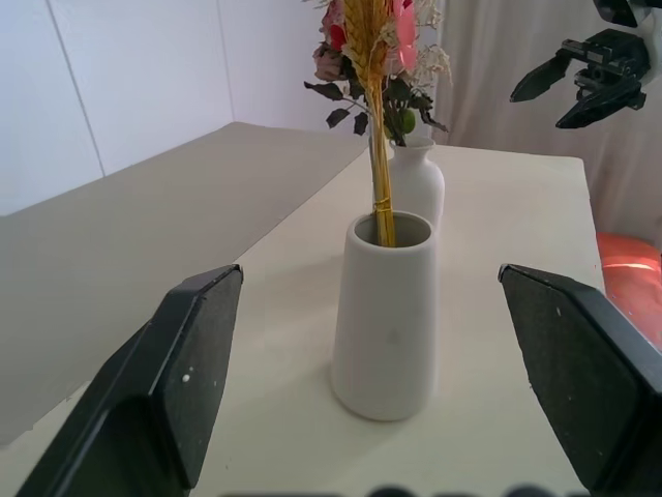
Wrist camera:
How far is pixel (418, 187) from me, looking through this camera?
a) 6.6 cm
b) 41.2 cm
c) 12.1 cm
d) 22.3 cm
b
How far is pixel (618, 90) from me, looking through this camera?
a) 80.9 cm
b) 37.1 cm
b
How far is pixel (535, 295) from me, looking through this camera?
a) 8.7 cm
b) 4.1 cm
a
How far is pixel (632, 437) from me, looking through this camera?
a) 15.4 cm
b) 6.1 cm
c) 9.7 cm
b
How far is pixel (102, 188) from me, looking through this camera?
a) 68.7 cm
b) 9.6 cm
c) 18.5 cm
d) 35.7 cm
a
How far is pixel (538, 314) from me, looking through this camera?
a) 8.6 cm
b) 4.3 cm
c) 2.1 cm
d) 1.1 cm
a
